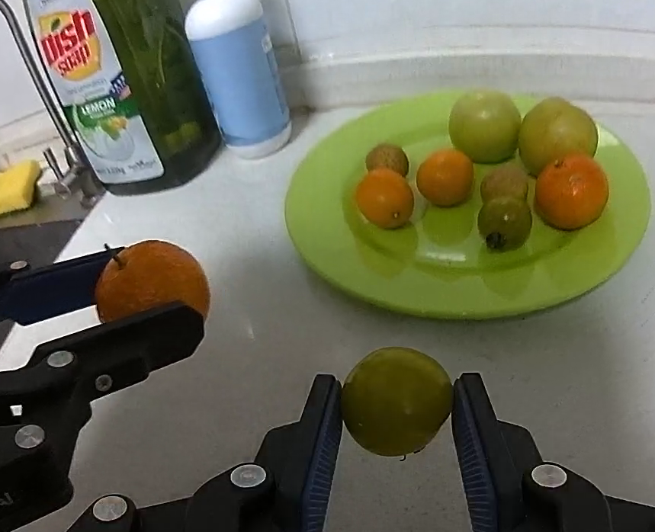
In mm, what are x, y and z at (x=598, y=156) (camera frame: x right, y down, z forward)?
(172, -71, 259)

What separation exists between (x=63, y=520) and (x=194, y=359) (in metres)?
0.12

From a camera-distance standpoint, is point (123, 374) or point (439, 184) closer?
point (123, 374)

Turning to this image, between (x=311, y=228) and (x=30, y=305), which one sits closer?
(x=30, y=305)

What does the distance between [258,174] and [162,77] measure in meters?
0.11

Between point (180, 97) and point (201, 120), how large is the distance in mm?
31

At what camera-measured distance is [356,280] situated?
0.23m

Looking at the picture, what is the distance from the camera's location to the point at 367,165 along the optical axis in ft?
0.97

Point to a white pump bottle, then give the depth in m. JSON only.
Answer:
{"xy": [236, 72], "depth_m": 0.320}

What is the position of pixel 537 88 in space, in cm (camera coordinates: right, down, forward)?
(17.5, -15.3, 35.1)

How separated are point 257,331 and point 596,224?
193 millimetres

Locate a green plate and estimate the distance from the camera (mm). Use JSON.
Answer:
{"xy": [604, 270], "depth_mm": 196}

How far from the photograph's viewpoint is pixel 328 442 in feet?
0.32

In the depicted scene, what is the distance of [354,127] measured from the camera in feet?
1.12

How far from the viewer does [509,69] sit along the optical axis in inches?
13.66

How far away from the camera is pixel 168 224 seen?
0.34 metres

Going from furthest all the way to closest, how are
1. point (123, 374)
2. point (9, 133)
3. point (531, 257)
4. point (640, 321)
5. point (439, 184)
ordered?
point (9, 133), point (439, 184), point (531, 257), point (640, 321), point (123, 374)

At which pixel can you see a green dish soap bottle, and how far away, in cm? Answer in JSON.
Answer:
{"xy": [114, 72], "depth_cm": 29.8}

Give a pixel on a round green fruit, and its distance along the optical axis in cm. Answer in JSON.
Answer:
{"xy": [397, 399], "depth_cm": 11.1}

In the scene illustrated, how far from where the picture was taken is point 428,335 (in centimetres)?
21.9

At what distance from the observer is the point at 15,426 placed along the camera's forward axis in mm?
81
